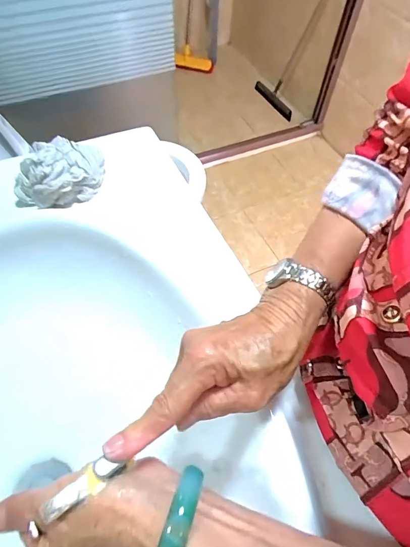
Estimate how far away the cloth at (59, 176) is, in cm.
43.9
